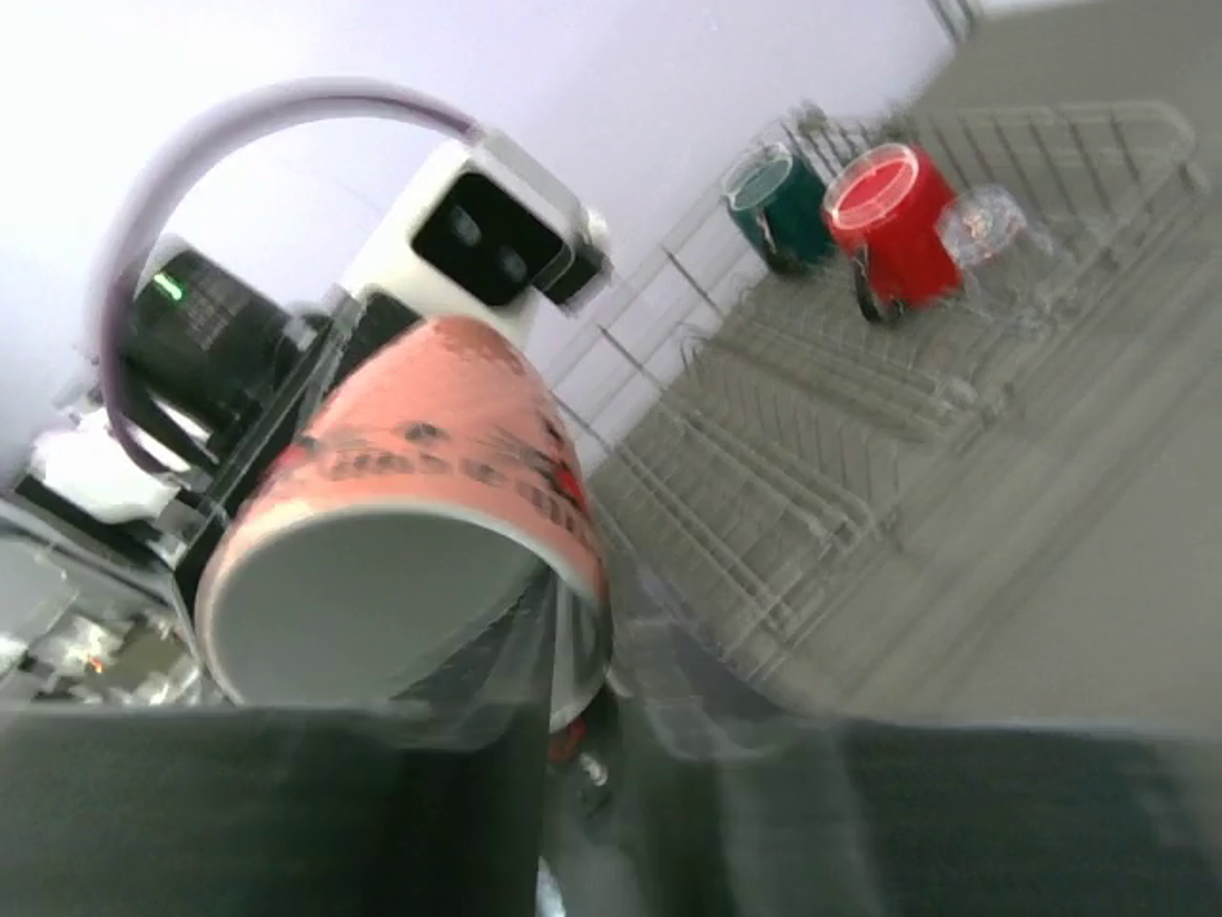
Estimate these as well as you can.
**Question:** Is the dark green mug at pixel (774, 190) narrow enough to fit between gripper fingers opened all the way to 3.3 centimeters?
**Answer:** no

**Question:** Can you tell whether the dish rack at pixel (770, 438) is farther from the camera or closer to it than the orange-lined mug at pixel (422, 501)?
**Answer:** farther

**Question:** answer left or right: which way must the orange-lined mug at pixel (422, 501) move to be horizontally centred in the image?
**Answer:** right

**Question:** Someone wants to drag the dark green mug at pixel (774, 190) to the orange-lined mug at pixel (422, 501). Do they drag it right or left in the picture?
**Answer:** left

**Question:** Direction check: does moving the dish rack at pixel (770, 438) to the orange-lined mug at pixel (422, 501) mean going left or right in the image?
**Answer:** left

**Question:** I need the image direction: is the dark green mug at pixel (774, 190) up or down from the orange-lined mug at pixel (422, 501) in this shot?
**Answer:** up

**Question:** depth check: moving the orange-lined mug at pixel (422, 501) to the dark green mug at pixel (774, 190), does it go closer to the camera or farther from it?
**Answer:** farther

